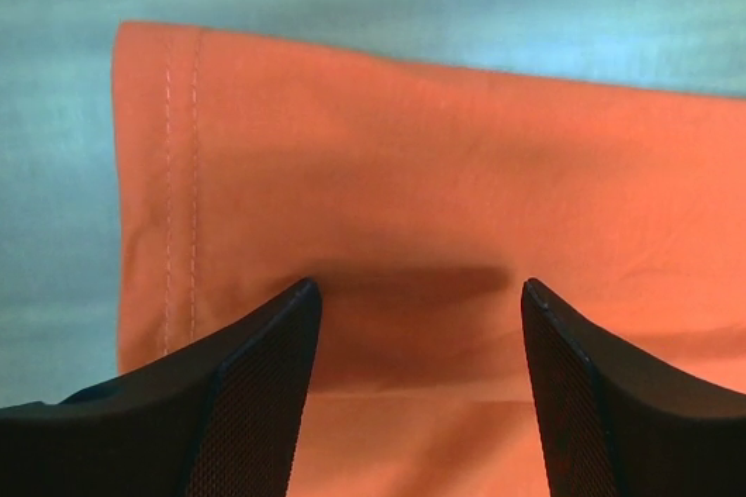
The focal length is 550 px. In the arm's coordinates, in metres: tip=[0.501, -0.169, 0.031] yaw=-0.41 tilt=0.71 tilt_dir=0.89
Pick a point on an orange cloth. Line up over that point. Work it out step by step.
Orange cloth: at (712, 228)
Where the gripper would land: (416, 289)
Offset right in the image ~ 0.093 m
Offset up in the image ~ 0.012 m
Image right, in the arm's axes = (cos(yaw), sin(yaw)) = (cos(-0.41), sin(-0.41)) = (0.917, -0.399)
Image up, in the arm's axes = (-sin(yaw), cos(yaw)) = (0.399, 0.917)
Move = offset right * image right + offset up * image up = 0.093 * (0.917, -0.399) + 0.012 * (0.399, 0.917) = (0.090, -0.026) m
Target = tip + move = (0.501, -0.169) + (0.090, -0.026) = (0.591, -0.195) m
Length of the move = sqrt(0.090**2 + (-0.026)**2) = 0.094 m
Lined up before the move (within 0.02 m)? 0.094 >= 0.02, so no
